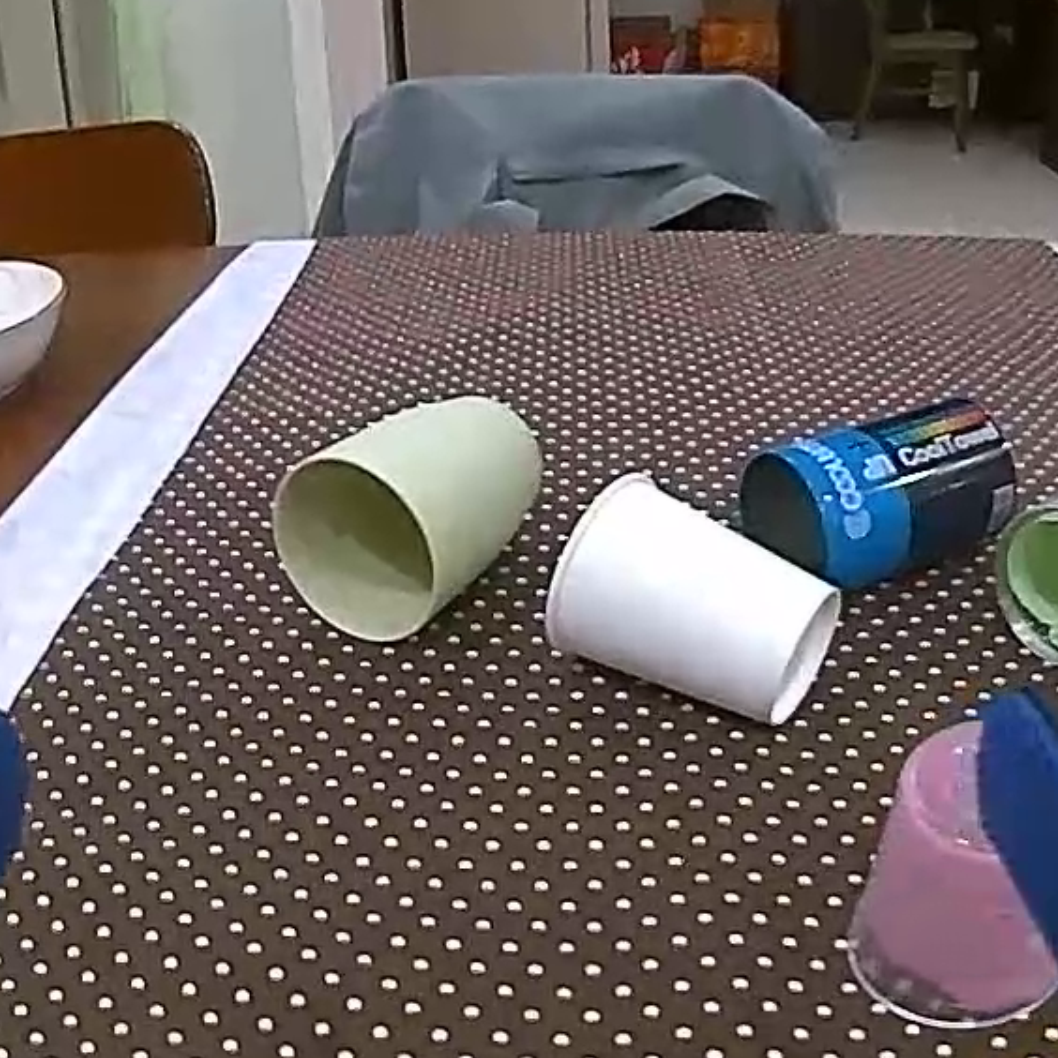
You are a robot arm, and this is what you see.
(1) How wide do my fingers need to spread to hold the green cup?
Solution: I'd estimate 72 mm.
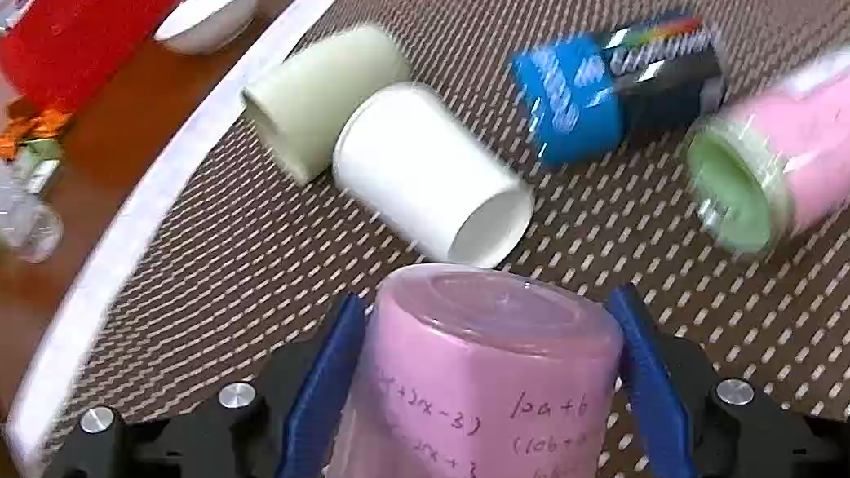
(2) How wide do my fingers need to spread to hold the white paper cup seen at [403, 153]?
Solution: I'd estimate 60 mm.
